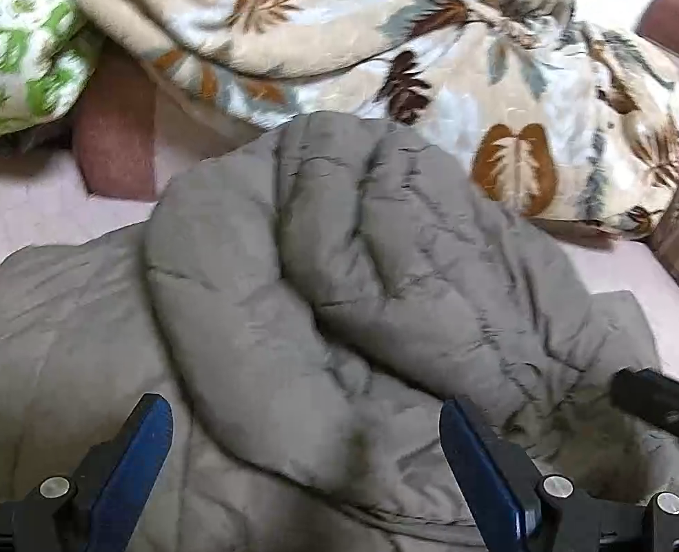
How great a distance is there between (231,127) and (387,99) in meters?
0.15

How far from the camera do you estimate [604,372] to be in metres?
0.20

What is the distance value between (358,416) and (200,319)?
7.1 centimetres

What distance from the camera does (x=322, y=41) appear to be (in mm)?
351

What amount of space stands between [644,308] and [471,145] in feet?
1.04

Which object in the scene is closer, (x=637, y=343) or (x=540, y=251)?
(x=540, y=251)

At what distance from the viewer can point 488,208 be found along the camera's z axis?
247 mm

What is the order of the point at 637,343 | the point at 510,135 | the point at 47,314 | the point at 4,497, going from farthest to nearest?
1. the point at 510,135
2. the point at 637,343
3. the point at 47,314
4. the point at 4,497

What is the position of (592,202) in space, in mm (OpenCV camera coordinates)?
(313, -91, 452)

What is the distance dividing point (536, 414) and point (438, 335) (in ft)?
0.22

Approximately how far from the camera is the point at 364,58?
36.6cm

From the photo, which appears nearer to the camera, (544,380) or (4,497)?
(4,497)

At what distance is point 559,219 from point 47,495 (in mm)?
533

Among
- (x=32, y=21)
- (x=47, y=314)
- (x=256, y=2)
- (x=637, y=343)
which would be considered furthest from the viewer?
(x=256, y=2)

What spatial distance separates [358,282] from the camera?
6.85 inches

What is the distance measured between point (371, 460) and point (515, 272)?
0.14 m

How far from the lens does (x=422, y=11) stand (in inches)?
14.69

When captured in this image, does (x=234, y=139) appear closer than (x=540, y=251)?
No

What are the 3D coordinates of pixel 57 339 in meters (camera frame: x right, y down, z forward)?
(-0.126, 0.028, 0.159)

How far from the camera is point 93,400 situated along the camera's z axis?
143 mm

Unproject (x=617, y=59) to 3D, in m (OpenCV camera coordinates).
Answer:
(0.484, -0.369, 0.544)

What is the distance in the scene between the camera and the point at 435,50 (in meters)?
0.39

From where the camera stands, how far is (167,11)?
271 mm
